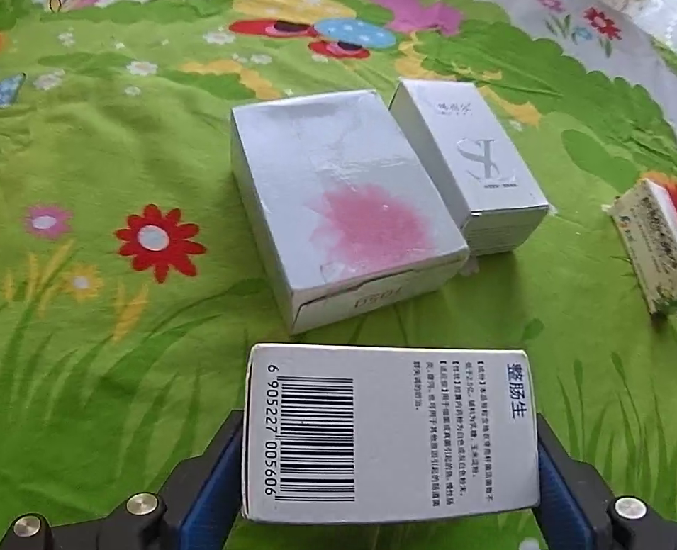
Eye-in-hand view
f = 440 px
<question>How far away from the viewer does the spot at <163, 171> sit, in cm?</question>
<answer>18.4</answer>
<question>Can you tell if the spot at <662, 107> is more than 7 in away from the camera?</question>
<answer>Yes</answer>
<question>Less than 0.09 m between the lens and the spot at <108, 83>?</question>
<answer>No</answer>
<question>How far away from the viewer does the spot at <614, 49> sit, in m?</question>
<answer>0.320</answer>
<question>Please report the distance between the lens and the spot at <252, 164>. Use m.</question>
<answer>0.149</answer>
